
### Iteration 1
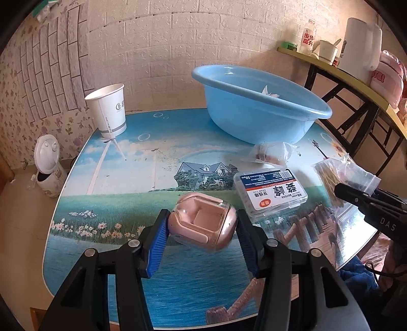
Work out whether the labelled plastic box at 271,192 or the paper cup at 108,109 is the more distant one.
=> The paper cup
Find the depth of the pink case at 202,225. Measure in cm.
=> About 10.0 cm

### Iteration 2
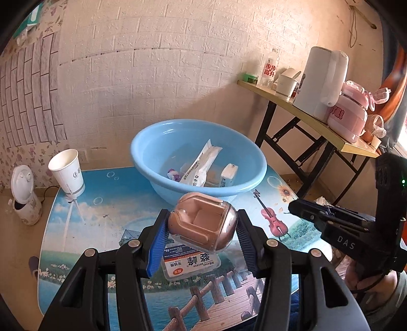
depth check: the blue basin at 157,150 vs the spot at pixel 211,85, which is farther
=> The spot at pixel 211,85
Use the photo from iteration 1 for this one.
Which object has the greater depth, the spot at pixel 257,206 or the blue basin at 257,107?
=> The blue basin at 257,107
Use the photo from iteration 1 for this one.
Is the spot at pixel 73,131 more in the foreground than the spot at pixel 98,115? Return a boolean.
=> False

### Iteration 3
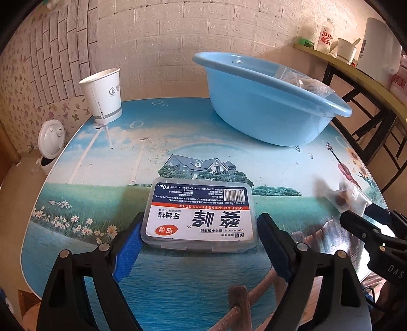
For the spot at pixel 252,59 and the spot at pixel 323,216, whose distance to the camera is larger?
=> The spot at pixel 252,59
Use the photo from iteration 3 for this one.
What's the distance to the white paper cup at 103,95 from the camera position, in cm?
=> About 18.1 cm
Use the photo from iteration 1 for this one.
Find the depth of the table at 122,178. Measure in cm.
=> About 18.2 cm
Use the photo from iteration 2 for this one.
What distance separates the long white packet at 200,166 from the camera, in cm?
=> About 30.3 cm
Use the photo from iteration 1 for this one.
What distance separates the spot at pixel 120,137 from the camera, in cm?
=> About 24.3 cm
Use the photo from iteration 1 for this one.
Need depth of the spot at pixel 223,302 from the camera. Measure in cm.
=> About 9.6 cm
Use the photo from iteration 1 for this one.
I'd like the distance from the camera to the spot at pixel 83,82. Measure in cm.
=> About 50.3 cm
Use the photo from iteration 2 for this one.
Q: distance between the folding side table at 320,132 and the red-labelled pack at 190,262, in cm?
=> About 40.6 cm
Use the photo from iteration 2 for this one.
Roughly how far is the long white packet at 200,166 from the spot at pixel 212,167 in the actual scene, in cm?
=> About 8.0 cm
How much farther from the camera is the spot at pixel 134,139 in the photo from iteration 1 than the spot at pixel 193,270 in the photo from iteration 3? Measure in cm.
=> 14.2 cm
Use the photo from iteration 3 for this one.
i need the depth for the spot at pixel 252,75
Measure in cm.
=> About 11.2 cm
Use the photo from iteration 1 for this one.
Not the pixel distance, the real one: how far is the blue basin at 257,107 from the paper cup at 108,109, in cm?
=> About 22.3 cm
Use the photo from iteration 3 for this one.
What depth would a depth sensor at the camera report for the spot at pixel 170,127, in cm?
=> About 21.2 cm
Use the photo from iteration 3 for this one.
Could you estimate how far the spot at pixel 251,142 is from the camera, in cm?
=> About 20.2 cm
